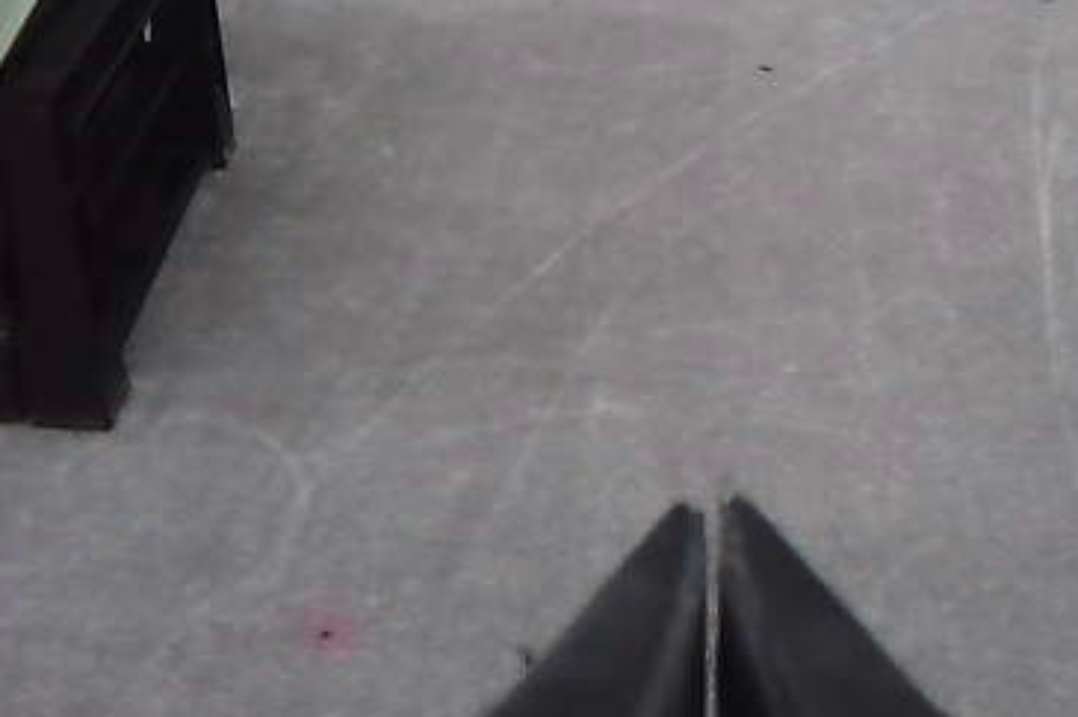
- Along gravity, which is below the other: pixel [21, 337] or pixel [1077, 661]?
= pixel [1077, 661]
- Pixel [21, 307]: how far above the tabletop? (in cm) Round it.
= 3
